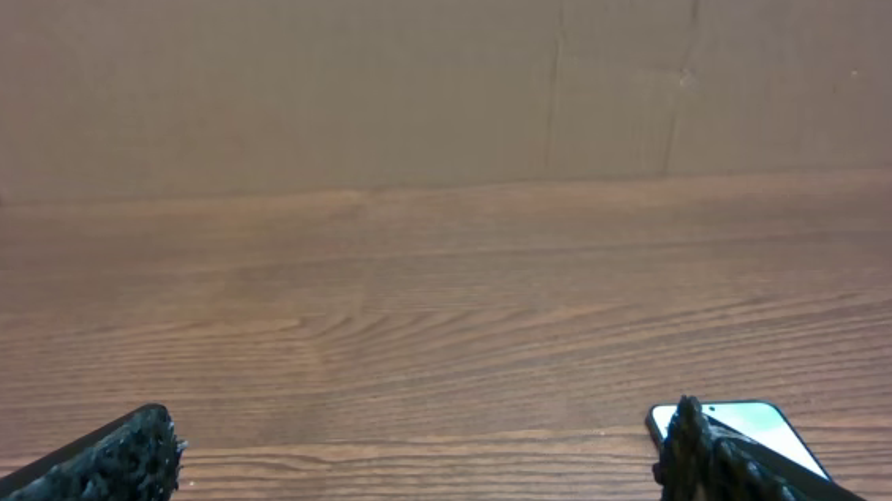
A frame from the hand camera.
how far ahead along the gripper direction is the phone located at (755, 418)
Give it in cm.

15

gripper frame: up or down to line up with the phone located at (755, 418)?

down

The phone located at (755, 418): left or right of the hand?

right

